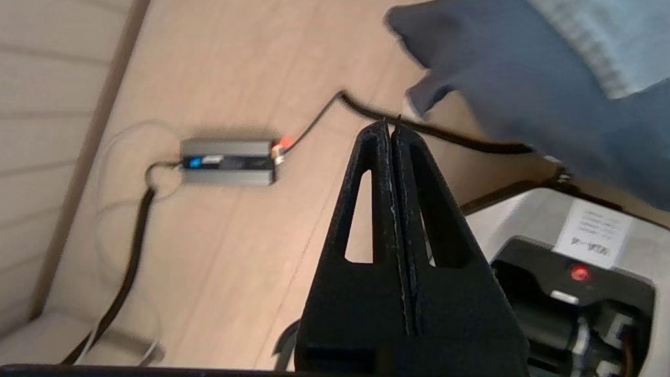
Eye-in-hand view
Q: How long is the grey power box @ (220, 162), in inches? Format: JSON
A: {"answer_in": 9.3}
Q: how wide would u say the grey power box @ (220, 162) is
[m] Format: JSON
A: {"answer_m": 0.111}
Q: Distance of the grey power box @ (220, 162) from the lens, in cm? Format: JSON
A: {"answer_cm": 106.2}
